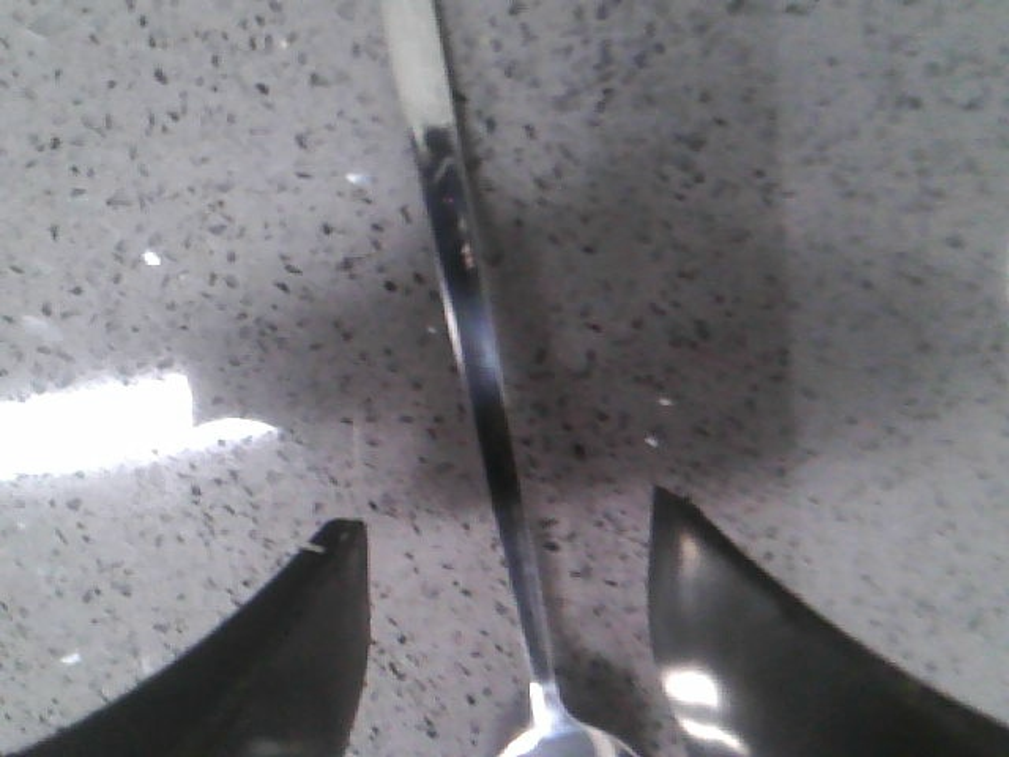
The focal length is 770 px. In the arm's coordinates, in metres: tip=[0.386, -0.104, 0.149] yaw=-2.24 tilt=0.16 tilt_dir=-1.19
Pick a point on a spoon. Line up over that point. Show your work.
Spoon: at (555, 734)
Going straight down, the gripper lands at: (501, 482)
Offset right in the picture: about 0.010 m
Offset up in the picture: about -0.057 m
Picture right, in the arm's axes = (cos(yaw), sin(yaw)) = (cos(-2.24), sin(-2.24)) = (-0.620, -0.784)
Picture up, in the arm's axes = (-sin(yaw), cos(yaw)) = (0.784, -0.620)
Move = offset right * picture right + offset up * picture up = 0.010 * (-0.620, -0.784) + (-0.057) * (0.784, -0.620) = (-0.051, 0.028) m
Goal = tip + move = (0.386, -0.104) + (-0.051, 0.028) = (0.335, -0.076) m
Length of the move = sqrt((-0.051)^2 + 0.028^2) = 0.058 m
Lined up to begin with (within 0.02 m)? 0.058 >= 0.02, so no
